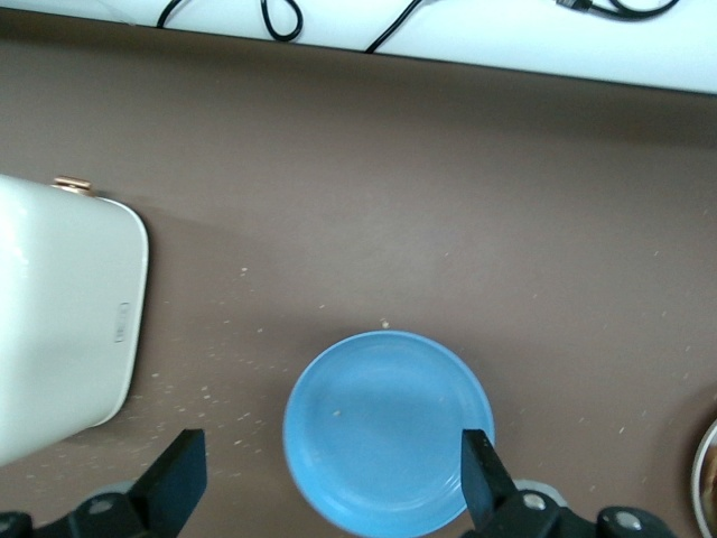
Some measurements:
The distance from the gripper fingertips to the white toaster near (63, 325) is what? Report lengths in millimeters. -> 283 millimeters
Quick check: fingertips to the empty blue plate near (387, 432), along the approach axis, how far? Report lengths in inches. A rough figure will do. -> 10 inches
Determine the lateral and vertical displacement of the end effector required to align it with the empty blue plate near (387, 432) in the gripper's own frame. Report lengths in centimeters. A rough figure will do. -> right: 3 centimeters, down: 12 centimeters
